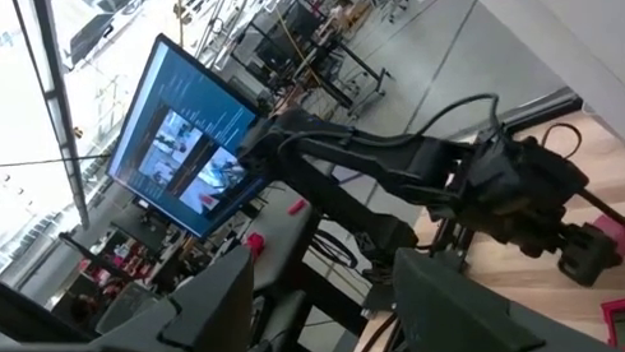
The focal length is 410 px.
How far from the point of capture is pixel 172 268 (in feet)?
11.148

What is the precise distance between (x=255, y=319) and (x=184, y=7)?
3714 mm

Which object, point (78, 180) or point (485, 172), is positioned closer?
point (485, 172)

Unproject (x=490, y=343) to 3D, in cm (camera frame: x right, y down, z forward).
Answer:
(2.8, 2.6, 6.6)

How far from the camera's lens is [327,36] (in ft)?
15.332

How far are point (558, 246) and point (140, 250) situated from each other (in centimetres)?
348.6

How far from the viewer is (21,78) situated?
3278 millimetres

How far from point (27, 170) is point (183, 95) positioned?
3.276 meters

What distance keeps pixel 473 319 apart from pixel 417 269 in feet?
0.071

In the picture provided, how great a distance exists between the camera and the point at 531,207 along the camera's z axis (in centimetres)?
47.4

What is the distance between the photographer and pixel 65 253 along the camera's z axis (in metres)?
3.631

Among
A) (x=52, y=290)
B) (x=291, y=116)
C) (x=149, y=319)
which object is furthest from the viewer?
(x=52, y=290)

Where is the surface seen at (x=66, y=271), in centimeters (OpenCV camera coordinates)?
(-224.7, 86.8, 361.7)

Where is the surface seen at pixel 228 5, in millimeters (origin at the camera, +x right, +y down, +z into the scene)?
(-850, -1717, 4213)

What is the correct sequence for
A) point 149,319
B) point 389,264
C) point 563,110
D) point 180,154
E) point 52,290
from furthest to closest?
point 52,290
point 180,154
point 563,110
point 389,264
point 149,319

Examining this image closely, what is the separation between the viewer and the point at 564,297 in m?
0.534

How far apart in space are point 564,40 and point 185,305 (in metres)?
0.277

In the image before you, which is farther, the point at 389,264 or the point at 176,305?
the point at 389,264

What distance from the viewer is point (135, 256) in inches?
134.73

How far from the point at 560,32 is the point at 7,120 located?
4.095 m

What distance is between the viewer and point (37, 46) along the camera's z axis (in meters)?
2.243

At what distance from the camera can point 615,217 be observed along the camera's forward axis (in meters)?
0.505

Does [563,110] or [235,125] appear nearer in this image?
[563,110]
